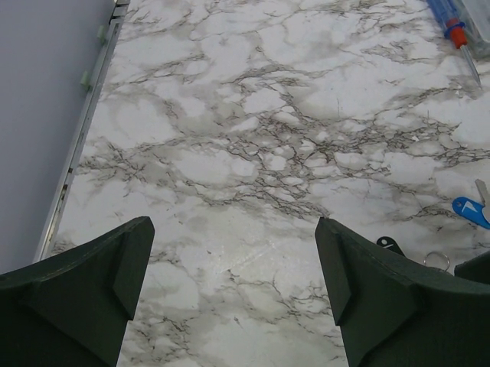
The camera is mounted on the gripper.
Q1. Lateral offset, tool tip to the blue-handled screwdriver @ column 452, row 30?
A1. right 27.8 centimeters

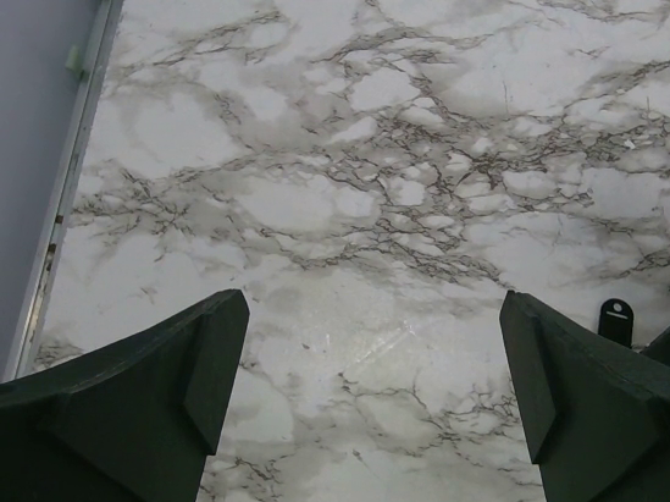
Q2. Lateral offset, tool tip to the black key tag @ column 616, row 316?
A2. right 16.0 centimeters

